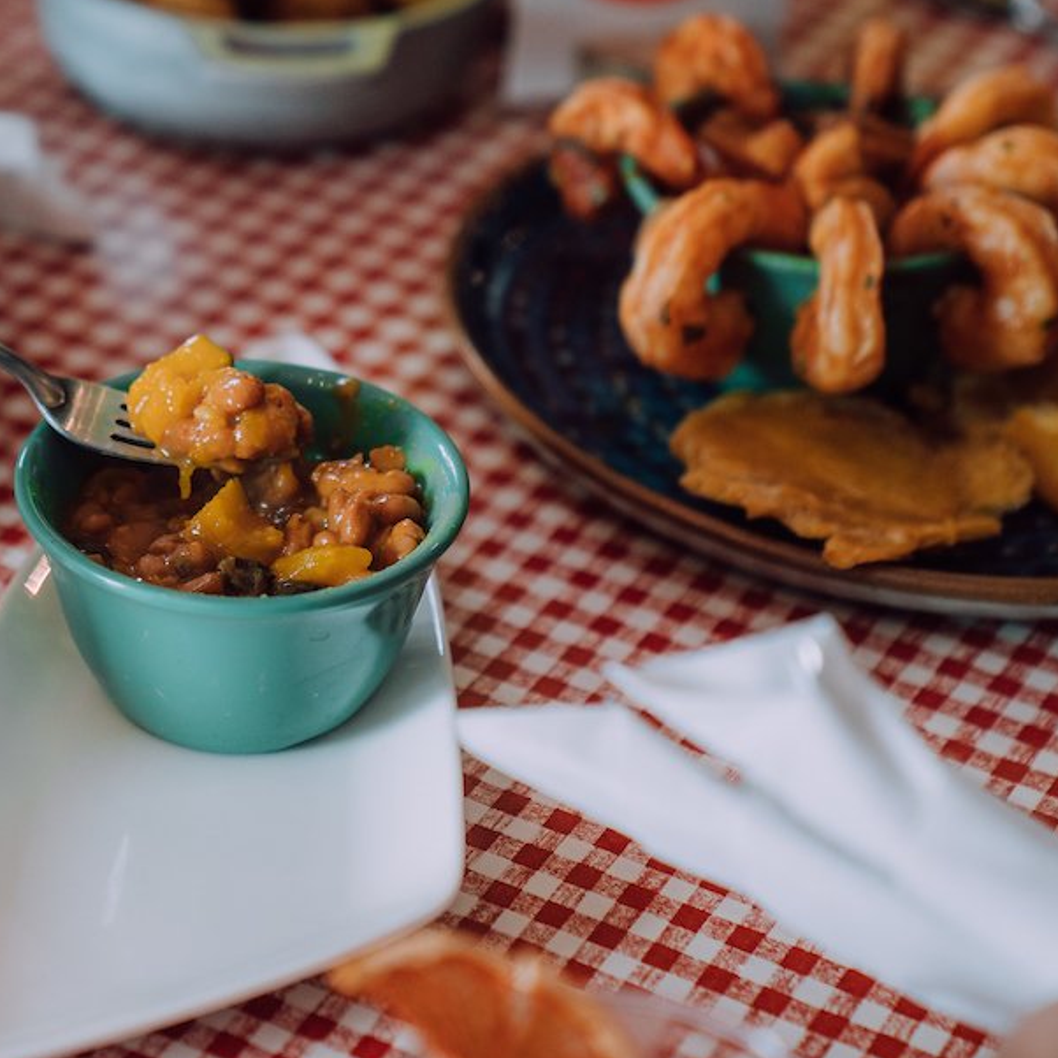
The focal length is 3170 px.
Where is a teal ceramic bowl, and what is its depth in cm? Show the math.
Location: (248, 640)
Edges: (88, 665), (468, 496)
Apparent size = √((468 - 88)² + (665 - 496)²) = 416 px
Actual size ≈ 7.9 cm
Distance = focal length · actual size / apparent size = 3170 · 7.9 / 416 = 60.2 cm
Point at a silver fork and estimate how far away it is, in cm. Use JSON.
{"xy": [44, 387], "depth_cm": 64.4}
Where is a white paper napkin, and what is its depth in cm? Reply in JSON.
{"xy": [835, 821], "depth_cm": 54.3}
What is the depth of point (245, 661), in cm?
59.3
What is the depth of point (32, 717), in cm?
62.0
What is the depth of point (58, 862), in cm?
58.9
